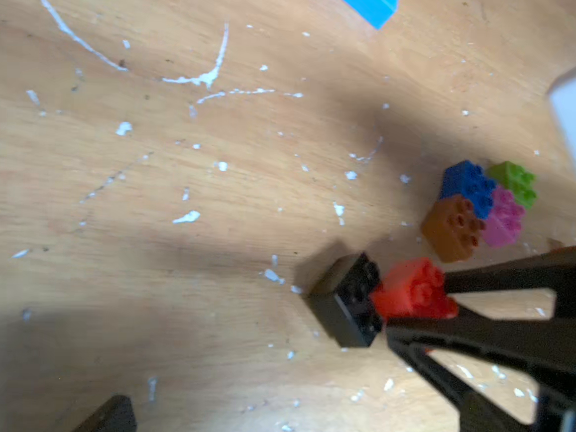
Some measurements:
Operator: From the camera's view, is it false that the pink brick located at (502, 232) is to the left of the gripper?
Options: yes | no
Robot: yes
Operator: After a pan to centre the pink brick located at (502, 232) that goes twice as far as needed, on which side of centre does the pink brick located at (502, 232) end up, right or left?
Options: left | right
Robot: left
